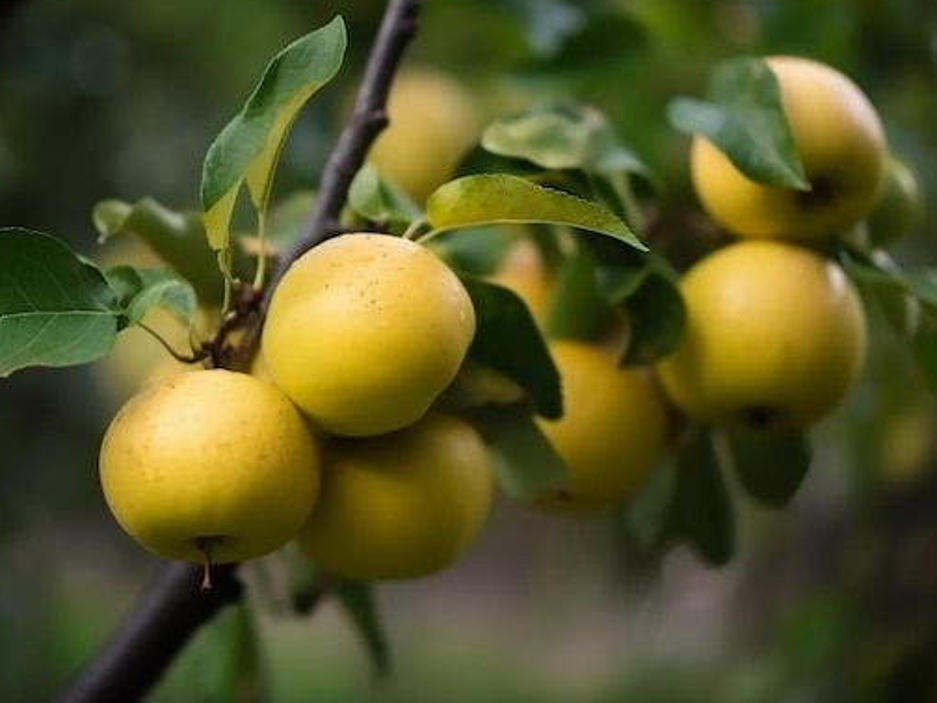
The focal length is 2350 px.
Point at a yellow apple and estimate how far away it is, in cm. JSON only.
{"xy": [209, 467], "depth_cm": 67.8}
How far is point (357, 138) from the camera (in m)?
0.79
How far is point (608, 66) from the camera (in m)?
1.00
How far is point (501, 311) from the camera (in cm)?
76.6
